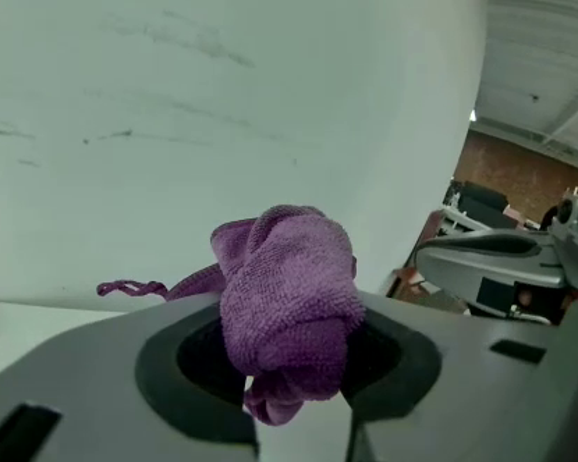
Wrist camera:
Relative to the camera, the spot at pixel (x=151, y=231) sits at a depth of 18.6 cm.
The depth of the spot at pixel (x=100, y=270) is 17.0 cm.
Compared with the spot at pixel (x=283, y=280), the spot at pixel (x=208, y=50) is farther from the lens by 5.0 cm.
distance from the spot at pixel (x=443, y=252) to the spot at pixel (x=100, y=270) is roughly 29.6 cm
The range from the camera to the spot at pixel (x=165, y=267) is 21.6 cm.
